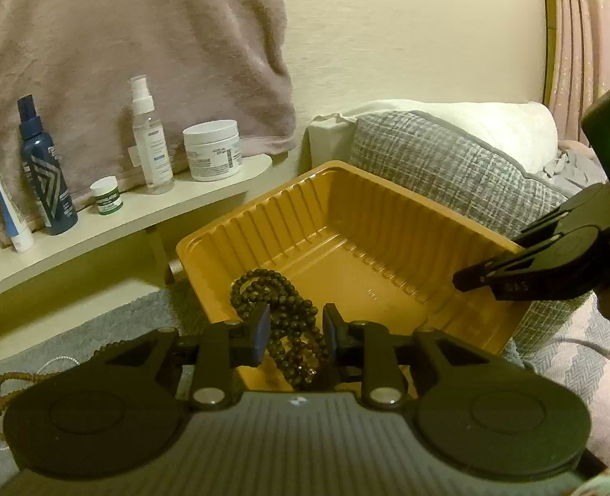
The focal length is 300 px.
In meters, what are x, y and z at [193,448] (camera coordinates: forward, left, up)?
(0.043, 0.020, -0.037)

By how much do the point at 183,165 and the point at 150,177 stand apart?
2.28 inches

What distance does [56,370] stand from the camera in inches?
8.28

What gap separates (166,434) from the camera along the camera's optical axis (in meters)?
0.046

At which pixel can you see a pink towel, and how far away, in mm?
(124, 53), 232 mm

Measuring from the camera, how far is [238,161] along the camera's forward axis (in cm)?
32.8

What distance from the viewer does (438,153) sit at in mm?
307

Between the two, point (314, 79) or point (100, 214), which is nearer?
point (100, 214)

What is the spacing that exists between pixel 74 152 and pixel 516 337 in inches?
21.12

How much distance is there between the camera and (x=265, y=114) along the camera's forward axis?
375mm

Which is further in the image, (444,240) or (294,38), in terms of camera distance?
(294,38)

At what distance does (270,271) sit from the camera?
0.318 meters

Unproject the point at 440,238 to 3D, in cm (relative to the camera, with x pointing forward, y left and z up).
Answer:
(25.0, -12.1, 0.8)

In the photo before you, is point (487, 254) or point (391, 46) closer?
point (487, 254)

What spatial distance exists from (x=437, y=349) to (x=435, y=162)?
0.930ft

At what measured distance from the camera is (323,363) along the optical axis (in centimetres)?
23.1

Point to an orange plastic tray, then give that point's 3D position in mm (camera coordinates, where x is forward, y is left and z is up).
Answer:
(386,259), at (306, -86, -12)

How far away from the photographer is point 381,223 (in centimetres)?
30.9

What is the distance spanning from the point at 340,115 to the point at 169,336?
43.7 cm
